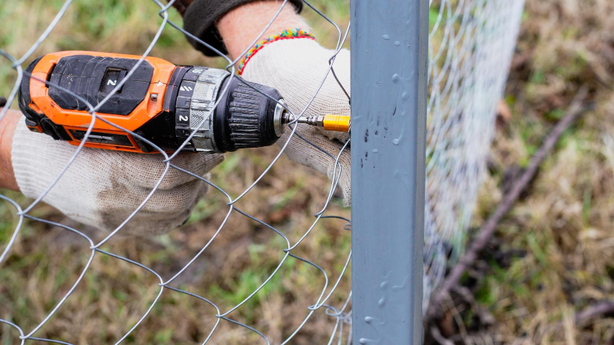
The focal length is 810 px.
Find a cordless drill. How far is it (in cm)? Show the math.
Position in the image: (153, 106)
Edge pixels: (21, 89), (346, 125)
Size in the image = sqrt((346 - 21)**2 + (125 - 89)**2) = 327 px
Actual size ~ 23.1 cm
Depth = focal length * actual size / size in the image = 810 * 23.1 / 327 = 57.2 cm
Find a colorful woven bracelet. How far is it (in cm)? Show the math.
Position in the image: (269, 40)
Edge pixels: (236, 65), (304, 30)
Size in the image = sqrt((304 - 236)**2 + (65 - 30)**2) = 76 px
Actual size ~ 6.5 cm
Depth = focal length * actual size / size in the image = 810 * 6.5 / 76 = 69.3 cm
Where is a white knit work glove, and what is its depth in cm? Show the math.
Position in the image: (108, 183)
Edge pixels: (12, 165), (199, 198)
Size in the image = sqrt((199 - 12)**2 + (198 - 165)**2) = 190 px
Actual size ~ 15.5 cm
Depth = focal length * actual size / size in the image = 810 * 15.5 / 190 = 66.1 cm
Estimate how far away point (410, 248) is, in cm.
53.5
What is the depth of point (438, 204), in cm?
90.0
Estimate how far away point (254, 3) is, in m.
0.710
